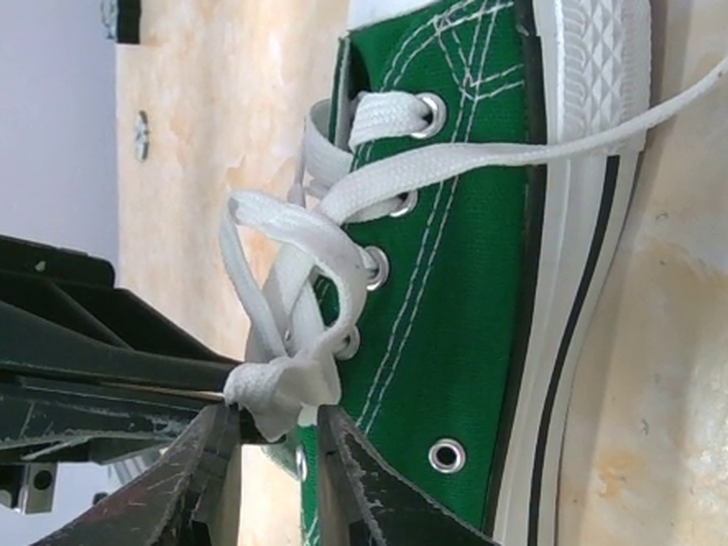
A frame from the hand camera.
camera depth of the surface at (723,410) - 5.9 inches
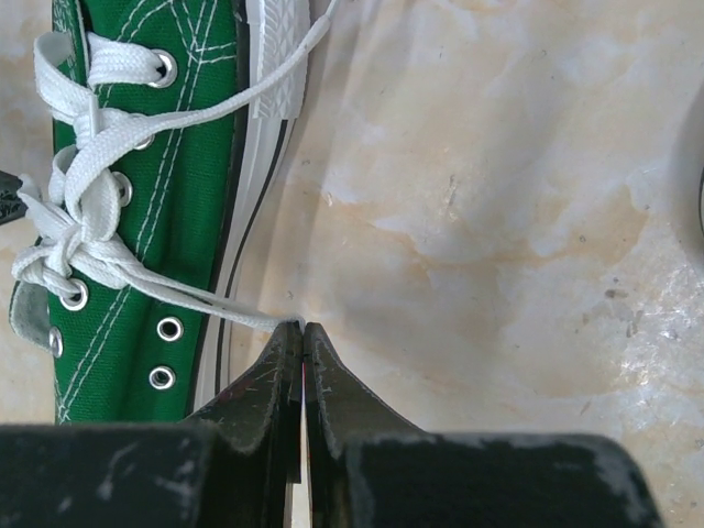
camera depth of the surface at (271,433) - 2.7 inches
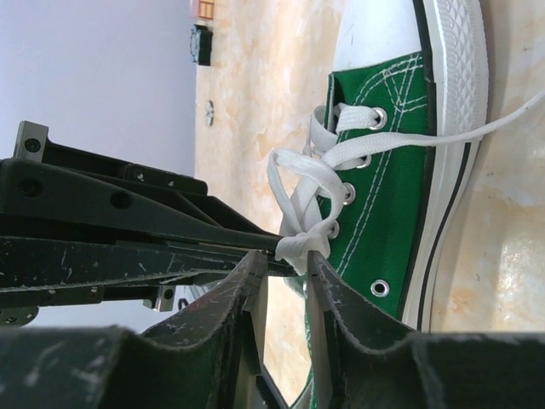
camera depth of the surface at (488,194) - 6.1 inches
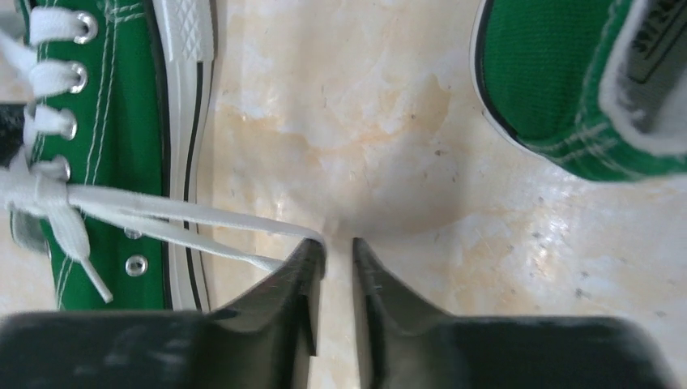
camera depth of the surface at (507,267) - 5.4 inches
